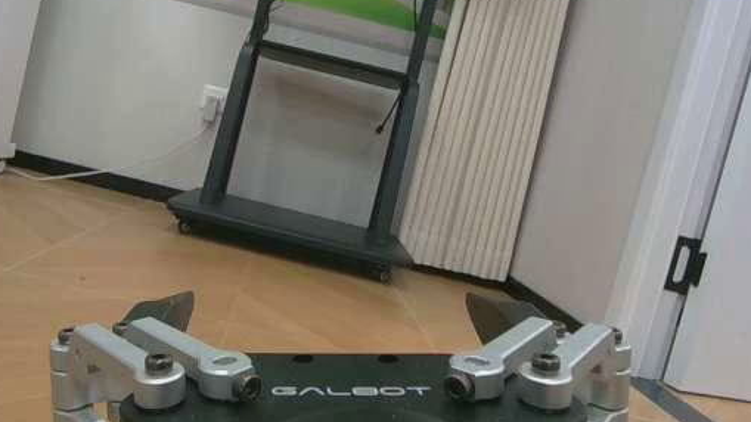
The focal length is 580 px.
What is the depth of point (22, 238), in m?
1.198
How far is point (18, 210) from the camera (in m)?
1.432
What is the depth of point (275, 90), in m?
2.007
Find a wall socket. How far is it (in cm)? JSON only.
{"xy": [213, 96], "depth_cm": 199.0}
